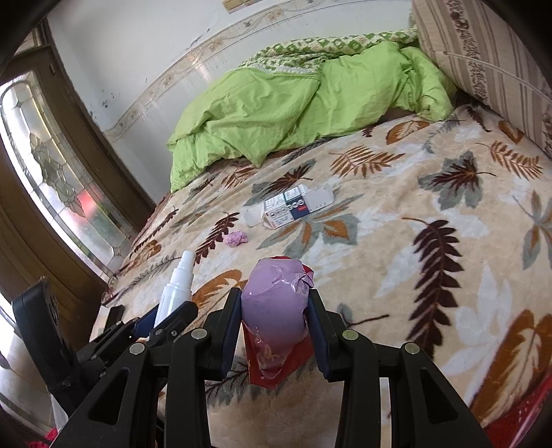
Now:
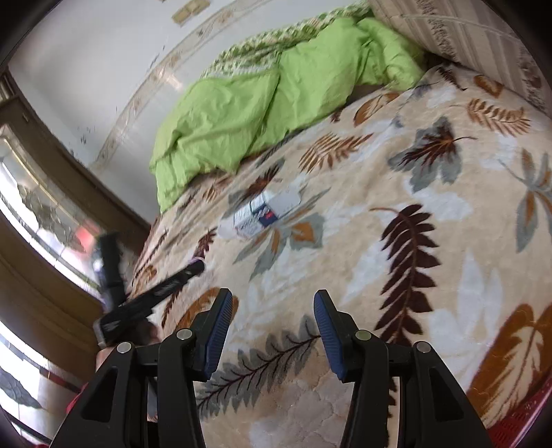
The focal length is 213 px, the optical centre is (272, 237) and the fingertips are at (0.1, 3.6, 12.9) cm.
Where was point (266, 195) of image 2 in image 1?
[302, 189]
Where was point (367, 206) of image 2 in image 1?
[400, 214]
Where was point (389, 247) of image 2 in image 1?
[420, 251]
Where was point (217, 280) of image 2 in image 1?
[237, 263]
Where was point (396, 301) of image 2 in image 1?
[428, 296]
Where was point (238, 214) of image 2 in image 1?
[270, 202]
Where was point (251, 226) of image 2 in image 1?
[282, 216]
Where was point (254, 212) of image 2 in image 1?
[288, 202]
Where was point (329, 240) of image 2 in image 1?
[364, 239]
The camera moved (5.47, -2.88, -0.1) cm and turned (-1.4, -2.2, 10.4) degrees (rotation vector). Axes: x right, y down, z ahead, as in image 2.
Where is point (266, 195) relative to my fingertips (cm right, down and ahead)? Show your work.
In image 1: (302, 189)
Lens distortion: small
Without the rotation = (302, 189) rotated by (1.4, 2.2, -10.4) degrees = (301, 178)
Shift in x = 301 - 266 = 35 px
Pixels from centre = 301 - 272 = 29 px
Depth = (focal length * move right - pixels from centre * move ahead) / shift = (213 * 5.47 - 29 * (-0.1)) / 35 = (1165.11 - (-2.9)) / 35 = 1168.01 / 35 = 33.4 cm
Right of the camera = (x - centre x) * depth / focal length = (266 - 272) * 33.4 / 213 = -0.9 cm
Down from the camera = (y - centre y) * depth / focal length = (195 - 237) * 33.4 / 213 = -6.6 cm
Offset = (right, down, depth) - fingertips = (-0.9, -6.6, 33.4) - (0.1, 3.6, 12.9) = (-1.0, -10.2, 20.5) cm
Between the fingers? no
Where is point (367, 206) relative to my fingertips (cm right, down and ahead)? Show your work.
In image 1: (400, 214)
Lens distortion: too large to triangulate
Depth ≈ 23.5 cm
Right of the camera ≈ 11.5 cm
Down from the camera ≈ -3.8 cm
Offset = (right, down, depth) - fingertips = (11.5, -3.8, 23.5) - (0.1, 3.6, 12.9) = (11.4, -7.4, 10.6) cm
Between the fingers? no
